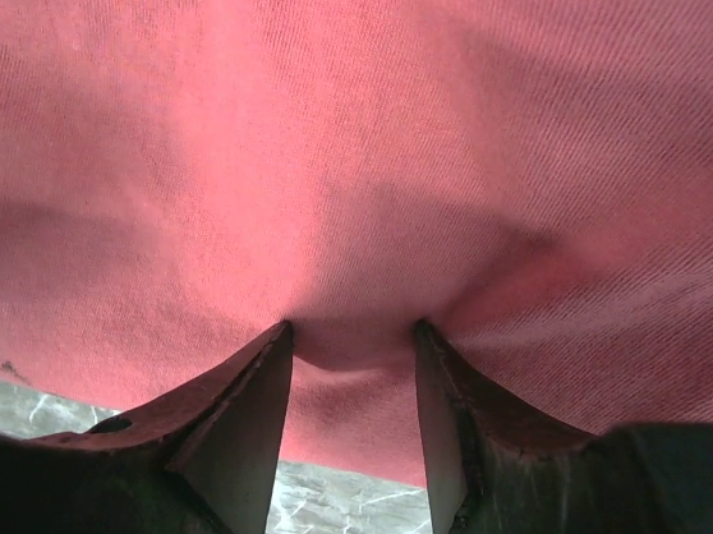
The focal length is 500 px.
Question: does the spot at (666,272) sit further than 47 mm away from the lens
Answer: Yes

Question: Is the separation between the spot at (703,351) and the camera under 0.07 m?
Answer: No

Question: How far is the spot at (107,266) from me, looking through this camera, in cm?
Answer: 16.2 cm

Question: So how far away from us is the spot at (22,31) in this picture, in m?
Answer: 0.127 m

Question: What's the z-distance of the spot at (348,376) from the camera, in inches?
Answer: 6.3 in

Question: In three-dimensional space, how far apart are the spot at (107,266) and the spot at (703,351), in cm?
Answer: 17.1 cm

